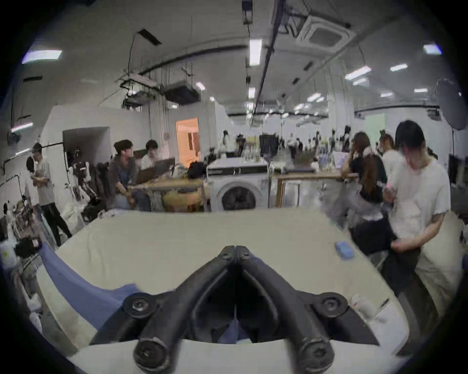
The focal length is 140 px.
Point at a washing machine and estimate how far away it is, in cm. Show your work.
Position in the image: (239, 182)
Opposite edges: (209, 185), (268, 181)
Span in the image = sqrt((268 - 209)^2 + (185 - 181)^2) = 59 px
Real span ≈ 57.4 cm
Depth = focal length * real span / span in the image = 140 * 57.4 / 59 = 136.2 cm
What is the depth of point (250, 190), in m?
1.332
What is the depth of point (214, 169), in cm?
130.2
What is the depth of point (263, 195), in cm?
133.7
